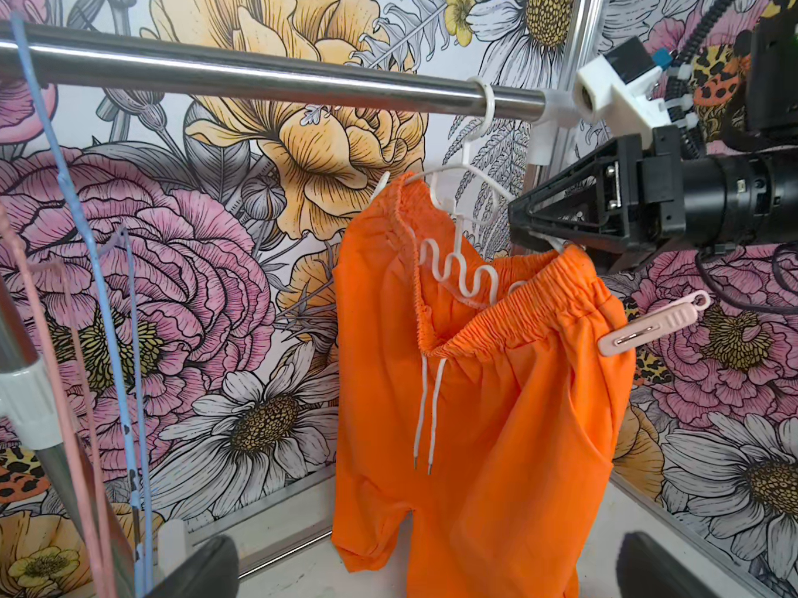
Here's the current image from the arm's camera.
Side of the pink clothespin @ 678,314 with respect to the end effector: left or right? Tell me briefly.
The pink clothespin @ 678,314? right.
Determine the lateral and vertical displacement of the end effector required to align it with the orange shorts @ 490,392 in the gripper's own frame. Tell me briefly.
You'd move 5.3 cm right and 12.3 cm down.
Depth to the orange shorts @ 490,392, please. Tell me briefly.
It's roughly 36.9 cm from the lens.
